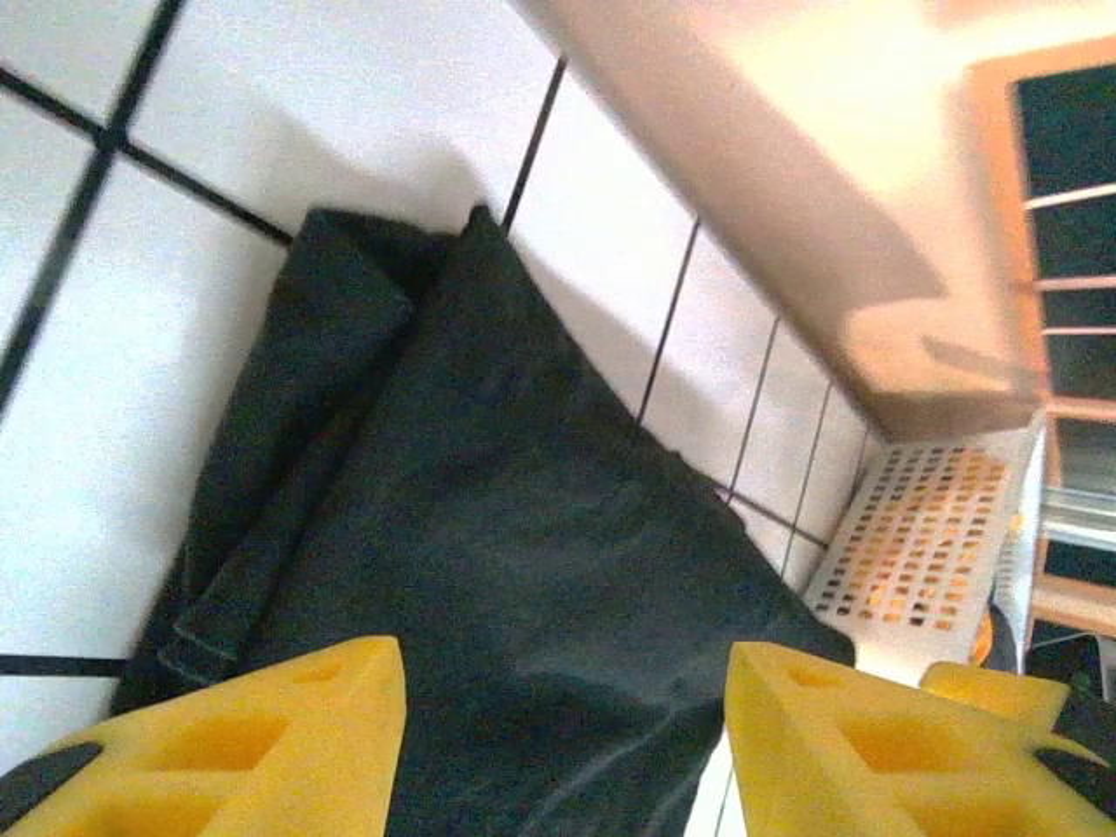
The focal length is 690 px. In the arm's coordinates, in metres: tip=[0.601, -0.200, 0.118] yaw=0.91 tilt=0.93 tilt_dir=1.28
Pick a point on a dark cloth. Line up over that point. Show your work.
Dark cloth: pixel (428, 475)
Where the gripper would land: (236, 536)
Error right in the image ≈ 0.049 m
Error up in the image ≈ 0.006 m
Image right, in the arm's axes = (cos(yaw), sin(yaw)) = (cos(0.91), sin(0.91)) = (0.614, 0.790)
Image up, in the arm's axes = (-sin(yaw), cos(yaw)) = (-0.790, 0.614)
Move = error right × image right + error up × image up = 0.049 × (0.614, 0.790) + 0.006 × (-0.790, 0.614) = (0.025, 0.042) m
Goal = tip + move = (0.601, -0.200) + (0.025, 0.042) = (0.626, -0.158) m
Distance to move = √(0.025² + 0.042²) = 0.049 m
Lined up before the move (within 0.02 m)? 0.049 ≥ 0.02, so no
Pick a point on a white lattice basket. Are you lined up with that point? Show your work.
White lattice basket: pixel (939, 522)
Where the gripper would land: (236, 536)
Error right in the image ≈ 0.404 m
Error up in the image ≈ -0.083 m, after correcting for the viewing angle (in raw pixels, the point is above the landing spot)
Image right, in the arm's axes = (cos(yaw), sin(yaw)) = (cos(0.91), sin(0.91)) = (0.614, 0.790)
Image up, in the arm's axes = (-sin(yaw), cos(yaw)) = (-0.790, 0.614)
Move = error right × image right + error up × image up = 0.404 × (0.614, 0.790) + (-0.083) × (-0.790, 0.614) = (0.314, 0.268) m
Goal = tip + move = (0.601, -0.200) + (0.314, 0.268) = (0.915, 0.068) m
Distance to move = √(0.314² + 0.268²) = 0.413 m
Lined up (within 0.02 m)? 0.413 ≥ 0.02, so no
